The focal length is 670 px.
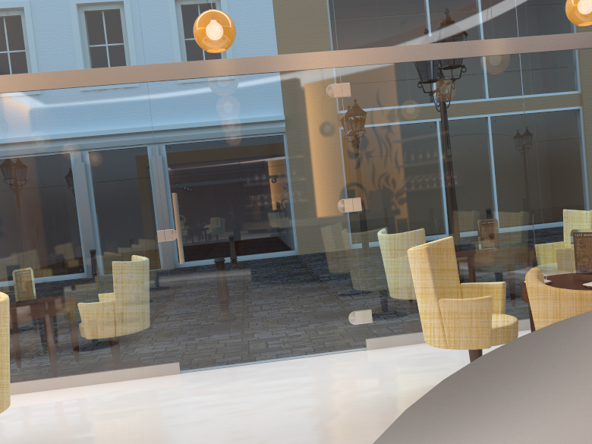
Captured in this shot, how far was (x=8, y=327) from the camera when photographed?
401cm

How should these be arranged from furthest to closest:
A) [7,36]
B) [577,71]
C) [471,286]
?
1. [577,71]
2. [7,36]
3. [471,286]

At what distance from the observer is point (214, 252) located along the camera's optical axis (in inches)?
230

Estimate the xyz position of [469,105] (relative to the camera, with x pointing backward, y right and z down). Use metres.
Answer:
(-5.97, 1.55, -1.03)

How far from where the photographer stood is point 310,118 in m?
5.87

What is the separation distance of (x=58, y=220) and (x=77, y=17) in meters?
1.69

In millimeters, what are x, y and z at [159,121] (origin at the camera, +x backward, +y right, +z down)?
(-5774, -1154, -851)

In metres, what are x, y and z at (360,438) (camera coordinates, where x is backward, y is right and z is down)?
(-3.79, 0.37, 1.23)

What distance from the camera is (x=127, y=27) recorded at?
574cm

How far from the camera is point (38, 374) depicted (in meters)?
5.74

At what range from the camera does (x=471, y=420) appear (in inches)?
30.1

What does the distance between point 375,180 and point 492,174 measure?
108cm

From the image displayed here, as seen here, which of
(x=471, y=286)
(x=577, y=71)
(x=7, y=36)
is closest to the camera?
(x=471, y=286)

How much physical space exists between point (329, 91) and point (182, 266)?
1.97 m

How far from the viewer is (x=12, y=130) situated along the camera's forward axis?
18.7 feet

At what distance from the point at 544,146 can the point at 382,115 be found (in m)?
1.51

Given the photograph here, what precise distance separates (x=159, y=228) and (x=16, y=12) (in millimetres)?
2094

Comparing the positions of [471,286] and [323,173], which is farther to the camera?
[323,173]

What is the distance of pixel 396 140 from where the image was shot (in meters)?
5.93

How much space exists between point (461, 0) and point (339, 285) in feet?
8.98

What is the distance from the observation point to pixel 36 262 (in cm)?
572

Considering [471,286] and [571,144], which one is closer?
[471,286]

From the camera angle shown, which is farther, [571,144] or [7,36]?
[571,144]
